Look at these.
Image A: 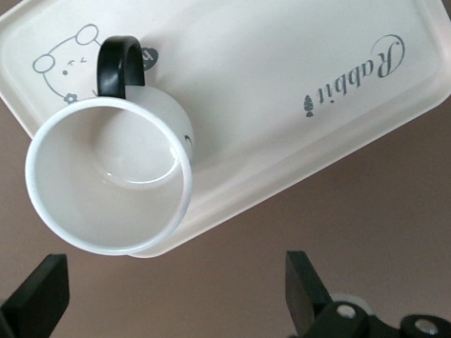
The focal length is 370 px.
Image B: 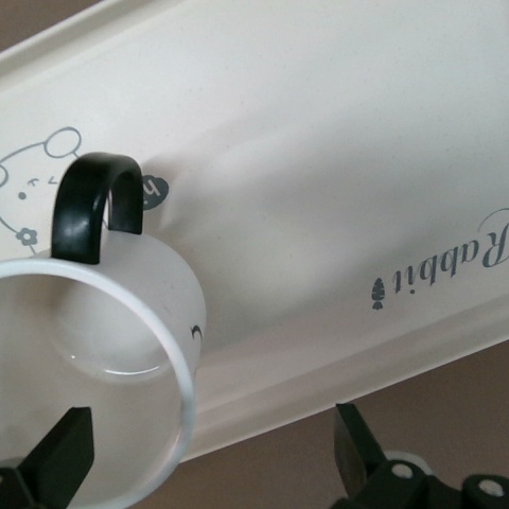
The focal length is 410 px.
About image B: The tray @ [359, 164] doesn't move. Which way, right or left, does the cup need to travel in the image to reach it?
right
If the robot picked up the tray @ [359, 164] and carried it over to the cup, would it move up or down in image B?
down
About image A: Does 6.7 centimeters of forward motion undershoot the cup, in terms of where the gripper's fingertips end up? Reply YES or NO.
YES
